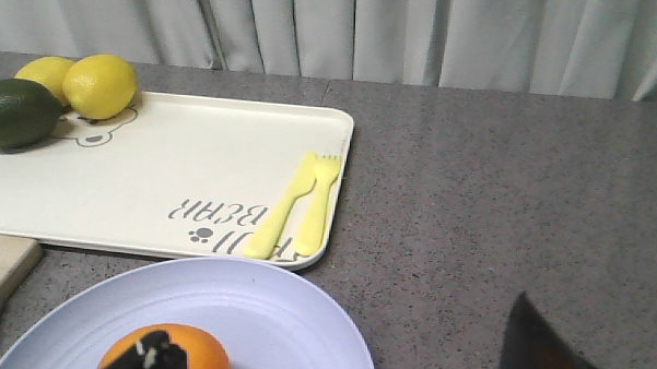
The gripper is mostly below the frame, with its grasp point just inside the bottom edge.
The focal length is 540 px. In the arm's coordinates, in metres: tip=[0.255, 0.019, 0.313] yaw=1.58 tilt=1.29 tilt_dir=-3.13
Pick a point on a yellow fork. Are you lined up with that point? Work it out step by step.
Yellow fork: at (308, 238)
Spot straight below the gripper: below the image
Offset right in the image ≈ -0.023 m
Offset up in the image ≈ 0.274 m
Image right, in the arm's axes = (cos(yaw), sin(yaw)) = (cos(1.58), sin(1.58)) = (-0.009, 1.000)
Image up, in the arm's axes = (-sin(yaw), cos(yaw)) = (-1.000, -0.009)
Move = offset right × image right + offset up × image up = -0.023 × (-0.009, 1.000) + 0.274 × (-1.000, -0.009) = (-0.274, -0.025) m
Target = tip + move = (0.255, 0.019) + (-0.274, -0.025) = (-0.019, -0.006) m
Distance to move = √((-0.274)² + (-0.025)²) = 0.275 m
Lined up (within 0.02 m)? 0.275 ≥ 0.02, so no
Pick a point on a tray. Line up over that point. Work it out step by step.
Tray: at (177, 176)
Spot straight below the gripper: below the image
Offset right in the image ≈ -0.154 m
Offset up in the image ≈ 0.368 m
Image right, in the arm's axes = (cos(yaw), sin(yaw)) = (cos(1.58), sin(1.58)) = (-0.009, 1.000)
Image up, in the arm's axes = (-sin(yaw), cos(yaw)) = (-1.000, -0.009)
Move = offset right × image right + offset up × image up = -0.154 × (-0.009, 1.000) + 0.368 × (-1.000, -0.009) = (-0.367, -0.157) m
Target = tip + move = (0.255, 0.019) + (-0.367, -0.157) = (-0.112, -0.138) m
Distance to move = √((-0.367)² + (-0.157)²) = 0.399 m
Lined up already (within 0.02 m)? 0.399 ≥ 0.02, so no
